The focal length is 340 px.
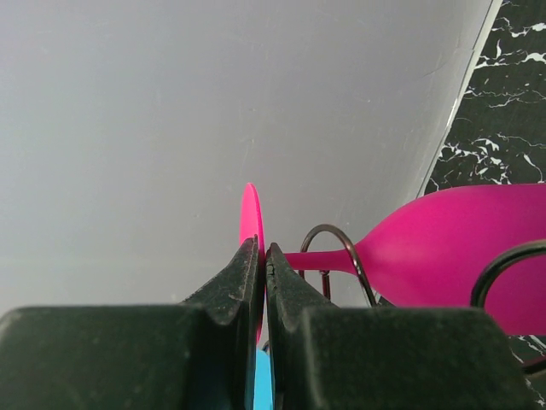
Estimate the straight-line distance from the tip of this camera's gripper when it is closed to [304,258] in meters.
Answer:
0.02

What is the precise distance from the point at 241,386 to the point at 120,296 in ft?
1.61

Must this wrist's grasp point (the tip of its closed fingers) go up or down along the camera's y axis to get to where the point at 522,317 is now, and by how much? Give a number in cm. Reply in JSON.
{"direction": "down", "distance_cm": 3.1}

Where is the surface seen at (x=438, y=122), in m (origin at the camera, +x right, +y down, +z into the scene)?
(0.260, -0.128, 0.503)

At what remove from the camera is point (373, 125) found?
0.49m

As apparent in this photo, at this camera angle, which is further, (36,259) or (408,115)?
(408,115)

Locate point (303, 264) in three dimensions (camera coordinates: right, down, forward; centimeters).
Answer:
(1.7, 2.7, 16.0)

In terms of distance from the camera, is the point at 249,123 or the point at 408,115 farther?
the point at 408,115

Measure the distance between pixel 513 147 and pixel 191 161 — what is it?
404 mm

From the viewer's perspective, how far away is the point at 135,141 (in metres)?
0.41

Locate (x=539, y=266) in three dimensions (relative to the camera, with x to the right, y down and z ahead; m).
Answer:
(0.120, 0.026, 0.145)

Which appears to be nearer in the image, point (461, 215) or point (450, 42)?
point (461, 215)

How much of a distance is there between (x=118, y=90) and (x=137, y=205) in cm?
14.6

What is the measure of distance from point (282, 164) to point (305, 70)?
0.13m

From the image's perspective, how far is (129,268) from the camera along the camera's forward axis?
48.1 centimetres

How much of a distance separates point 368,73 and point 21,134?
43.8 centimetres

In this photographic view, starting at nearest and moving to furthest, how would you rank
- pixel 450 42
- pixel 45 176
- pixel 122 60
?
pixel 122 60
pixel 45 176
pixel 450 42

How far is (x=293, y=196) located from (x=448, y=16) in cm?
32.5

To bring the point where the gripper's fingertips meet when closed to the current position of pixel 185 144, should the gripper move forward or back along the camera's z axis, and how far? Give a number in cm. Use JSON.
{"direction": "forward", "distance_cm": 28.2}

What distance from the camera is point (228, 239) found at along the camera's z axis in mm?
506

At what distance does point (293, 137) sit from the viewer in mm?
466

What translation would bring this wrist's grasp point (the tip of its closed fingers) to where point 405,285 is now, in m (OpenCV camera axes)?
(0.067, 0.018, 0.007)

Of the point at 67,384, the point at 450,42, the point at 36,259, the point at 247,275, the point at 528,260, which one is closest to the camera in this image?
the point at 67,384

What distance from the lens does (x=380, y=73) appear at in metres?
0.46

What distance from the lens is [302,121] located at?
1.508 ft

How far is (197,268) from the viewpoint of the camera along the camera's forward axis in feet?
1.68

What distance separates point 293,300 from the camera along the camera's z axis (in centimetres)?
8.3
